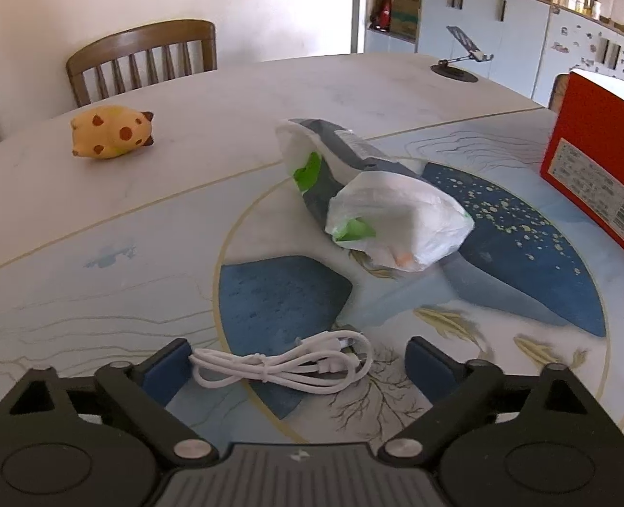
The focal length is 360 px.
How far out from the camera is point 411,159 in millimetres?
290

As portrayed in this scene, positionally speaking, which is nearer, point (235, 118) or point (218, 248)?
point (218, 248)

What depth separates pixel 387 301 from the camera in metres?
0.183

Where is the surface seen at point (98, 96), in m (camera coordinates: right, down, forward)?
(-0.633, -0.474, 0.865)

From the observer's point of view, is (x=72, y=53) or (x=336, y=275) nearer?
(x=336, y=275)

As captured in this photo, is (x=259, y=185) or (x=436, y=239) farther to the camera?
(x=259, y=185)

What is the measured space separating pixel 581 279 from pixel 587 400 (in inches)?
6.97

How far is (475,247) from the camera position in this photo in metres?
0.215

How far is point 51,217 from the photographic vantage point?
0.751 ft

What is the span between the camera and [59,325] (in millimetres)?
162

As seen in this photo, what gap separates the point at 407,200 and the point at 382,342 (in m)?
0.067

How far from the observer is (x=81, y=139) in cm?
25.8

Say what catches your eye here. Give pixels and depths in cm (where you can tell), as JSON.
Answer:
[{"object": "white label", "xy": [610, 187]}, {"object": "brown wooden chair", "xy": [143, 38], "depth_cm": 82.6}, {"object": "yellow brown-spotted plush toy", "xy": [109, 131], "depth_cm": 26.2}, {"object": "bundled white charging cable", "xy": [287, 364]}]

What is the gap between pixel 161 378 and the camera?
0.109 m

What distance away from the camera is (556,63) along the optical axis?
144.7 cm

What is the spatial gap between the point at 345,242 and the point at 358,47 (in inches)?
126.13

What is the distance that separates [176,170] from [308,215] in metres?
0.120

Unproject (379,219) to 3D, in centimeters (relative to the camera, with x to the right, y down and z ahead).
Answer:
(3.3, -1.7, 17.3)
